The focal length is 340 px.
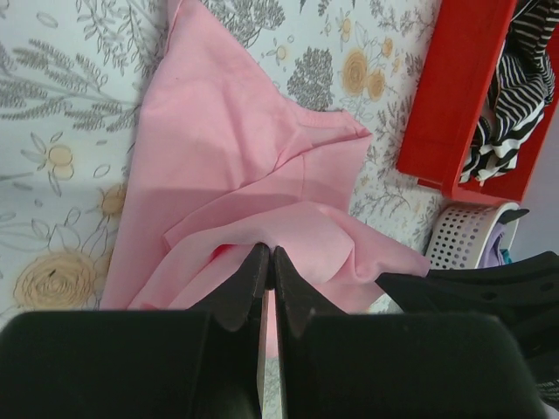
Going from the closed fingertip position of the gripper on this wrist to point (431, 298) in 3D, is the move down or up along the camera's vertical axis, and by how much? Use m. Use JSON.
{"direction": "down", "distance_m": 0.048}

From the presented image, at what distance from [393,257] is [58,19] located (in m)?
0.26

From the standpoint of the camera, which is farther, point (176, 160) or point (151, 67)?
point (176, 160)

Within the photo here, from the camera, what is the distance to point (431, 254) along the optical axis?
57.3 cm

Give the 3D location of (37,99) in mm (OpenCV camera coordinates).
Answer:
(-110, -53, 158)

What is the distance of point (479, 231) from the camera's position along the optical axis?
517mm

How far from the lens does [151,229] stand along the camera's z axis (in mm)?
212

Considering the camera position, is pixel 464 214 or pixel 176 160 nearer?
pixel 176 160

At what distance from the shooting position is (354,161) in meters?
0.33

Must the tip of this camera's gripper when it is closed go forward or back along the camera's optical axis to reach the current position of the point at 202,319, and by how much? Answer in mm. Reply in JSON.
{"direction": "back", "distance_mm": 112}

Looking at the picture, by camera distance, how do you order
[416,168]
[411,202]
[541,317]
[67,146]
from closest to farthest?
[67,146] < [541,317] < [416,168] < [411,202]

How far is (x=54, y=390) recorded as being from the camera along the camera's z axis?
29mm

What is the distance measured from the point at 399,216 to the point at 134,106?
38.7 cm

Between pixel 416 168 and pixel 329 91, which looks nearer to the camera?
pixel 329 91

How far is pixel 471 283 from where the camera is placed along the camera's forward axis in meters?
0.25

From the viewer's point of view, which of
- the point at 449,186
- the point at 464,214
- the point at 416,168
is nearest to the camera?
the point at 449,186

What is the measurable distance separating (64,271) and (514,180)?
0.77 meters

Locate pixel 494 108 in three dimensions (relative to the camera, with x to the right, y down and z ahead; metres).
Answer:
(0.273, -0.128, 0.415)

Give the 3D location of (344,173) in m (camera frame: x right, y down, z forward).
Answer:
(0.068, -0.037, 0.323)

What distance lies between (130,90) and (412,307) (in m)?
0.25

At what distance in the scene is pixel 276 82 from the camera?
0.25 meters

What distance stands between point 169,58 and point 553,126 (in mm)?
760

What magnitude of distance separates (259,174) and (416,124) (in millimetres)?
244

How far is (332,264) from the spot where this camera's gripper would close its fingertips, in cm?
9.5

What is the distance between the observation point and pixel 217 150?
23.0 centimetres

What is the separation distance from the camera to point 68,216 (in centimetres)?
18.2

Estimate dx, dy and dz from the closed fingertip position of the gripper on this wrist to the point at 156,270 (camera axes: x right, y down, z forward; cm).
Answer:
(-6.9, 1.7, 5.7)
